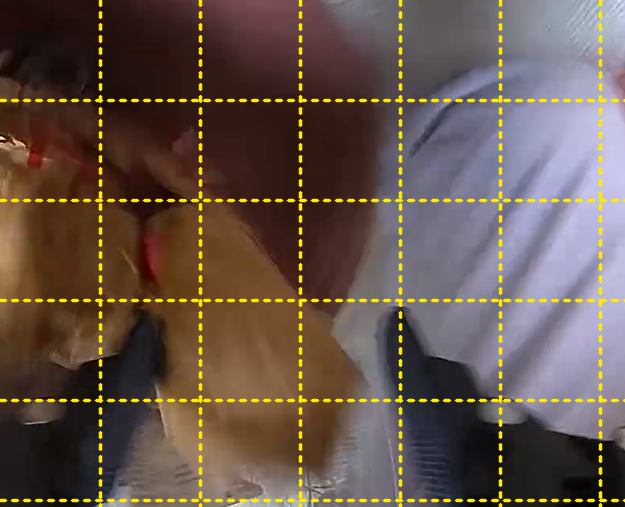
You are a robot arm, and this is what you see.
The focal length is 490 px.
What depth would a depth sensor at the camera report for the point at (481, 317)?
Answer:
249 millimetres
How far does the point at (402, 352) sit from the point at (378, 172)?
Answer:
172 millimetres
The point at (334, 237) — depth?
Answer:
270 millimetres
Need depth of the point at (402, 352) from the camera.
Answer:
104 millimetres
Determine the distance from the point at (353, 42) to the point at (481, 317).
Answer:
163 millimetres
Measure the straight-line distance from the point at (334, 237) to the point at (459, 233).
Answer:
73 millimetres
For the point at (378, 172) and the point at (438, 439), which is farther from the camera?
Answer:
the point at (378, 172)
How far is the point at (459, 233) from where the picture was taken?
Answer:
277 millimetres
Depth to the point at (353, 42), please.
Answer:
251 millimetres
